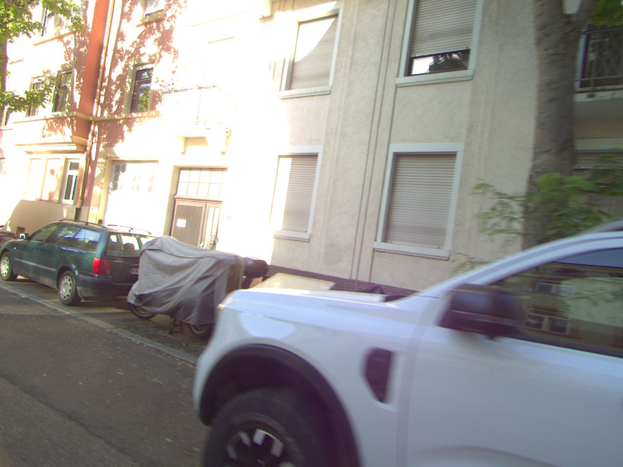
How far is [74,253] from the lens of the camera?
7051mm

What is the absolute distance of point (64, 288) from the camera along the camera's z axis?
7.04 m

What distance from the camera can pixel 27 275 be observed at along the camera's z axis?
7955 millimetres

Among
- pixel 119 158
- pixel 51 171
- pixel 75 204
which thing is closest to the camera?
pixel 119 158

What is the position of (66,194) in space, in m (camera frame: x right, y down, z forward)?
(-9.61, -1.46, 15.48)

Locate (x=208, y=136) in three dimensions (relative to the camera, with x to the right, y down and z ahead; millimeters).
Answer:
(-2693, -2467, 10293)

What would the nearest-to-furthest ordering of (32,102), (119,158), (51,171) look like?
(32,102)
(119,158)
(51,171)

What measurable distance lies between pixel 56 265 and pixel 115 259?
1.32 metres

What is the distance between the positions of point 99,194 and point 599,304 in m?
15.3

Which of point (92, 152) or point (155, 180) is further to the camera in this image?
point (92, 152)

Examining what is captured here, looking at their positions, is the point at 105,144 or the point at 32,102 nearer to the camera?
the point at 32,102

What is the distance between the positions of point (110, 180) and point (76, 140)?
1809mm

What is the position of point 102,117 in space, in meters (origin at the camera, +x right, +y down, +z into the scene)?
(-7.39, -3.93, 13.97)

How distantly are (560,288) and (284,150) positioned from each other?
854cm

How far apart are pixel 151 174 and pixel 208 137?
6.27m

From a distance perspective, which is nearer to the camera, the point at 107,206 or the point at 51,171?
the point at 107,206

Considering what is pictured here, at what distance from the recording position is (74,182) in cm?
1511

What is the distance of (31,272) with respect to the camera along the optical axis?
7.85 m

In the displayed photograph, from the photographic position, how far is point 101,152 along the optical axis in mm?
13930

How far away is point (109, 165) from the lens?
14068 millimetres

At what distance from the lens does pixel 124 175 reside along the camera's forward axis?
13.7m

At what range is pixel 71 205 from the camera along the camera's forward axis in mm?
14934

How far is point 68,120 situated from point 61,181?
2427mm
